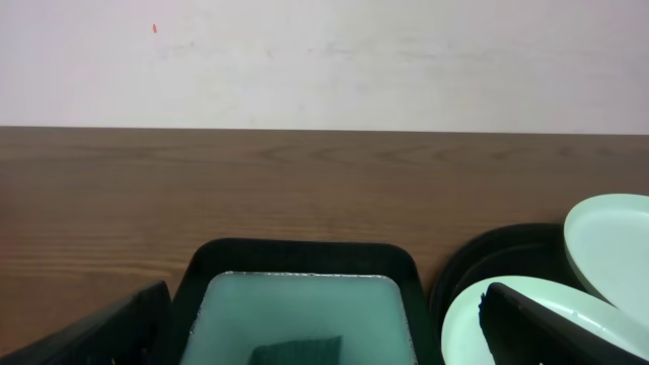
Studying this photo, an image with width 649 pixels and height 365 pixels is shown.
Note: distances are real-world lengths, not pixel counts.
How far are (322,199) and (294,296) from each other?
0.523 ft

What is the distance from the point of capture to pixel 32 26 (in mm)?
491

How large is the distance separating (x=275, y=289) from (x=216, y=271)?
0.059 m

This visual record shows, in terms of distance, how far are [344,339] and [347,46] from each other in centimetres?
46.2

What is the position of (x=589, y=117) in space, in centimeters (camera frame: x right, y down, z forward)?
(54.2, -13.5, 67.3)

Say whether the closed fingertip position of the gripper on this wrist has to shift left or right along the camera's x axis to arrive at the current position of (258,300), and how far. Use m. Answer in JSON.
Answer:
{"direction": "left", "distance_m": 0.058}

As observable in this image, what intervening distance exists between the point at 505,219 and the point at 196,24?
528 millimetres

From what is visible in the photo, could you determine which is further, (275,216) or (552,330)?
(275,216)

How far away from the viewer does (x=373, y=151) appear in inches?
21.60

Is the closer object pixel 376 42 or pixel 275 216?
pixel 275 216

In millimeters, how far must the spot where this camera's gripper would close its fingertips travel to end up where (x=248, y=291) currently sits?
210

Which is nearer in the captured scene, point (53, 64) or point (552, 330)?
point (552, 330)

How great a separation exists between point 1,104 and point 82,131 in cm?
13.2

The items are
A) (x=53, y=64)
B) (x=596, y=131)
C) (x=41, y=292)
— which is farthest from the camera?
(x=596, y=131)

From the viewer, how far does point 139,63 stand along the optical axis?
534 millimetres

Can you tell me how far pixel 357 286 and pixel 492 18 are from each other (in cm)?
51.5

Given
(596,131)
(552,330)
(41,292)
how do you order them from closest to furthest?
(552,330)
(41,292)
(596,131)

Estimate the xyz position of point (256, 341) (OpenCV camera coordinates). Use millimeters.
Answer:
(-54, 119, 245)

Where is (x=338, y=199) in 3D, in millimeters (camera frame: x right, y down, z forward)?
(14, 21, 422)

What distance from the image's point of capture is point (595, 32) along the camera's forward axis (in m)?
0.580

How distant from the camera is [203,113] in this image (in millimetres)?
591

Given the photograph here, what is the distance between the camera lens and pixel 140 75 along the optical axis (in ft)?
1.790

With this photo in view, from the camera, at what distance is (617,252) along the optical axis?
334mm

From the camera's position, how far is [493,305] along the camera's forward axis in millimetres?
89

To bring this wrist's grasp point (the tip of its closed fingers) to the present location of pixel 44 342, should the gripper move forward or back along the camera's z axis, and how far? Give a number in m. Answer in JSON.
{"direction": "back", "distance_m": 0.035}

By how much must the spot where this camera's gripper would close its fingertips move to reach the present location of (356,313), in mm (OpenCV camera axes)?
(25, 75, 176)

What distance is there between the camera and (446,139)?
607 mm
